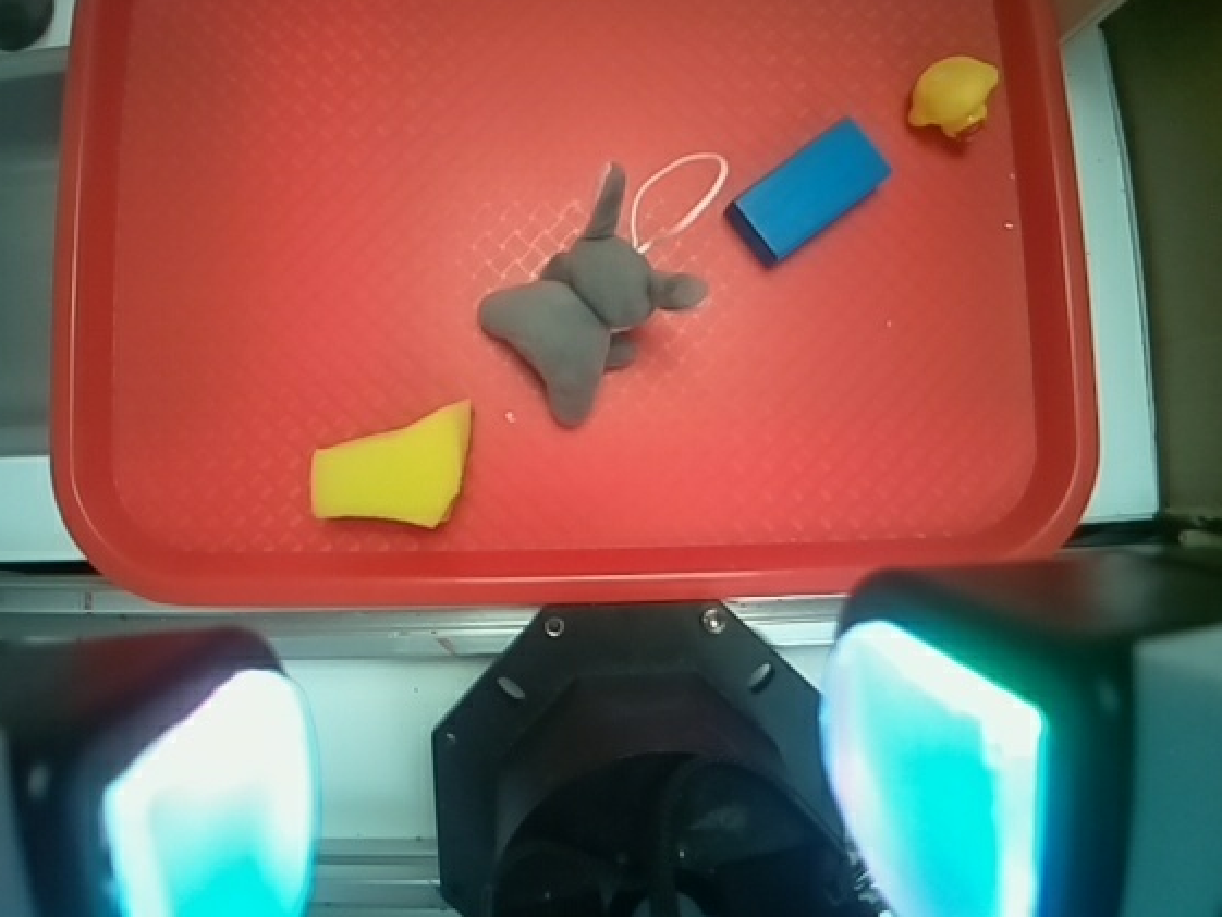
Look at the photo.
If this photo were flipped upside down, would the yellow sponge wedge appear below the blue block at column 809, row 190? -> No
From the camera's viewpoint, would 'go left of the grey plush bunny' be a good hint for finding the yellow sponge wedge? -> Yes
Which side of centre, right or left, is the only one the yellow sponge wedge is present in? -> Left
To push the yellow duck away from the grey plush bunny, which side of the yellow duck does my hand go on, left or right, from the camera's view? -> Left
